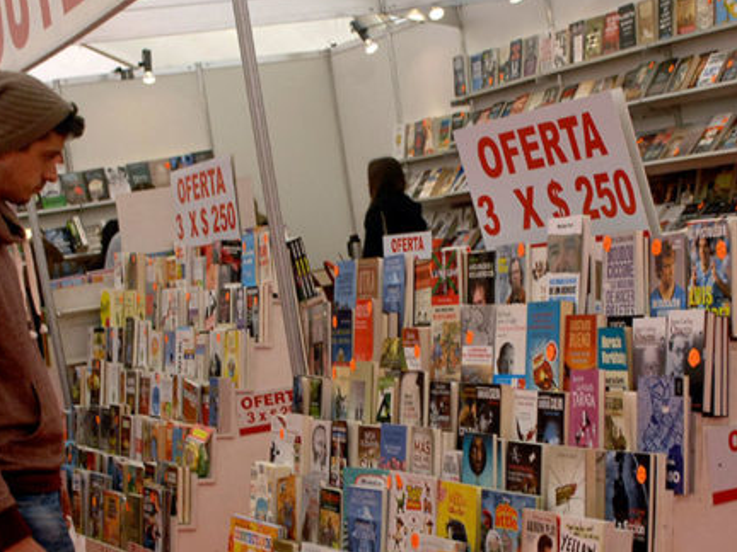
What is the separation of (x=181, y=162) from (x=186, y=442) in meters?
5.09

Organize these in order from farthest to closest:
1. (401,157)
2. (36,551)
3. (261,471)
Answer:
(401,157)
(261,471)
(36,551)

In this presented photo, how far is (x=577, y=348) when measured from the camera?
7.62 ft

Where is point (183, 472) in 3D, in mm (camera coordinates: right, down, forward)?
(-672, 715, 3837)

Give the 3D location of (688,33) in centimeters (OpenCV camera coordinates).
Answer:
(169, -129, 572)

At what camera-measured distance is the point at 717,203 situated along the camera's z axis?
5725 millimetres

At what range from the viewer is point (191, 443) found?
393cm

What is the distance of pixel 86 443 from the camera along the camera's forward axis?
4740 millimetres

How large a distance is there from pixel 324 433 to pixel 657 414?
0.97 meters

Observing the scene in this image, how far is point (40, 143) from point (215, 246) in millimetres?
2233

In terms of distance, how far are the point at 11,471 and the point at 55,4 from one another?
195 cm

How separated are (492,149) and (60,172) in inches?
248

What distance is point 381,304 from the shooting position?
2.87 metres

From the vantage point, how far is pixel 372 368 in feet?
9.01

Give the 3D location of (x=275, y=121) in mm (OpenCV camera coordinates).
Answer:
(-799, -1323, 9168)

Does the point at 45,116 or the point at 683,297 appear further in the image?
the point at 683,297

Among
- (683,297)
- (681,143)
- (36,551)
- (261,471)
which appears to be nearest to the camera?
(36,551)

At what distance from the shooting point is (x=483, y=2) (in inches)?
293

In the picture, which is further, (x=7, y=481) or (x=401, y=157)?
(x=401, y=157)

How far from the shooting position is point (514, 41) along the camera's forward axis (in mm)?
6891

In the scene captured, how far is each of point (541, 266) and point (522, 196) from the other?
1.12 ft

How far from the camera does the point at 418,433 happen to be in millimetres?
2525

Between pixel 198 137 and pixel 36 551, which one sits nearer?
pixel 36 551
